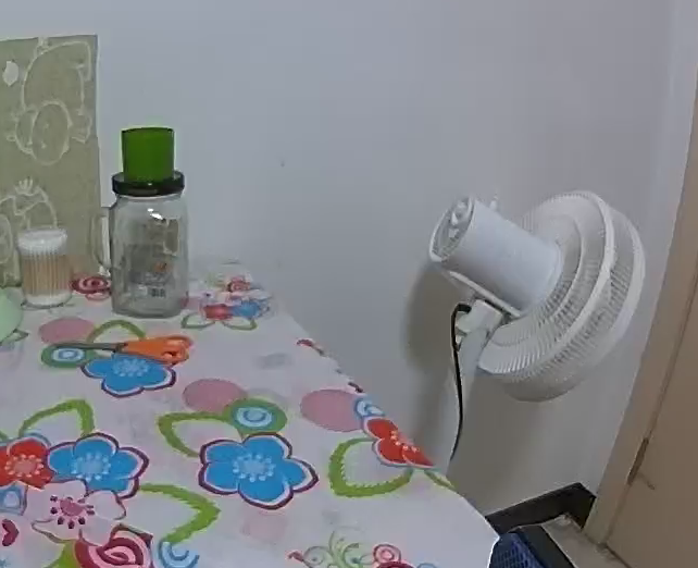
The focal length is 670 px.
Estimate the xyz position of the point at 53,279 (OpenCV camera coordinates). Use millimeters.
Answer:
(-307, -8, 655)

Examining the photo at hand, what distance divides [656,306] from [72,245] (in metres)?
1.091

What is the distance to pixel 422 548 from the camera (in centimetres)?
39.0

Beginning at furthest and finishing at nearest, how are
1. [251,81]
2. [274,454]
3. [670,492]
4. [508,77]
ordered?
[670,492], [508,77], [251,81], [274,454]

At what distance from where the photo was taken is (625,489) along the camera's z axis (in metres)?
1.346

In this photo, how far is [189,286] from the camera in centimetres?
73.5

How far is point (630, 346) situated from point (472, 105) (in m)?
0.673

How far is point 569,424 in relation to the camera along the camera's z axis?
1331 millimetres

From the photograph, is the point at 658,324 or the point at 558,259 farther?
the point at 658,324

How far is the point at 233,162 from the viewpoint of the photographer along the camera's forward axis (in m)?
0.788

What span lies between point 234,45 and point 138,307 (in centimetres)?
32.5

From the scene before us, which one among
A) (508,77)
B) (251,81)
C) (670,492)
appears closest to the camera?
(251,81)

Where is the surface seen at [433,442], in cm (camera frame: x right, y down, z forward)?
(15.1, 26.9, 113.5)

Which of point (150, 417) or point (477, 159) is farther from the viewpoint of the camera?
point (477, 159)

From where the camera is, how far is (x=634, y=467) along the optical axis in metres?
1.326

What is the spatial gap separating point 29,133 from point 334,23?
1.257 ft

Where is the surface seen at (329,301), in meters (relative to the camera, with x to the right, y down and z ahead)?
(-0.026, 0.025, 0.926)

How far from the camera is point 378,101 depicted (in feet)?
2.790

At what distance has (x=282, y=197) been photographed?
0.835 metres

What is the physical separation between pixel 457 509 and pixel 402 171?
0.565m

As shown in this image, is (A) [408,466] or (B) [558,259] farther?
(B) [558,259]

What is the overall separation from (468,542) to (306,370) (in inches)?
9.16

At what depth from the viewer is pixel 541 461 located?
133.8 cm
